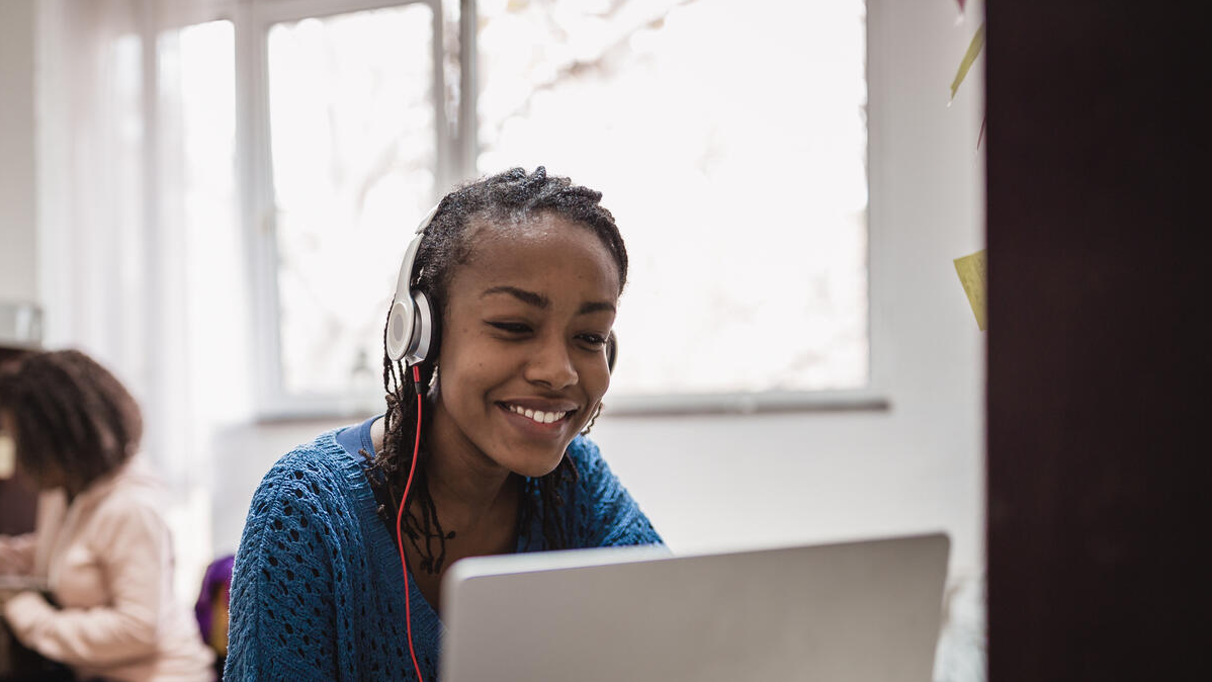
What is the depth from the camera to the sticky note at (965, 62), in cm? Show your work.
Edges: (984, 28), (950, 100)
Real size parallel to the image plane ≈ 6.5 cm
Size in pixels = √((984 − 950)² + (100 − 28)²) = 80 px
Focal length ≈ 1160 px
Distance from the camera = focal length × real size ÷ size in pixels = 1160 × 6.5 ÷ 80 = 94.2 cm
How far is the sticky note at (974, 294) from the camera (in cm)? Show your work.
Edges: (977, 250), (981, 331)
Real size parallel to the image plane ≈ 6.1 cm
Size in pixels = √((981 − 977)² + (331 − 250)²) = 81 px
Distance from the camera = focal length × real size ÷ size in pixels = 1160 × 6.1 ÷ 81 = 87.4 cm
